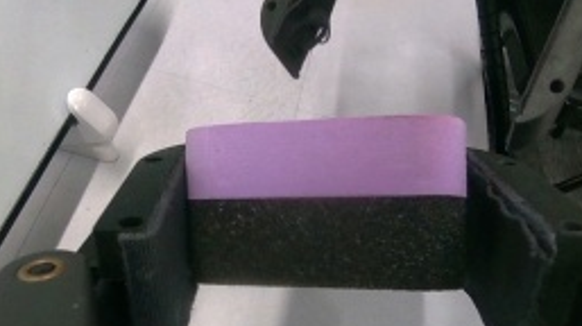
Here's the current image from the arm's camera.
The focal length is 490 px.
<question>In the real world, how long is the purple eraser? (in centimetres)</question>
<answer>5.5</answer>
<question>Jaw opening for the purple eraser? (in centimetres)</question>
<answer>1.5</answer>
